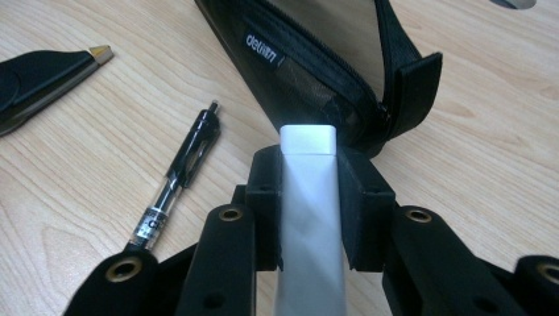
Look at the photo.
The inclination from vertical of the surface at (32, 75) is 84°.
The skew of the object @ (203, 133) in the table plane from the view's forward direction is 14°.
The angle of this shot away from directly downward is 29°.
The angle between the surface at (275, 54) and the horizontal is 61°.
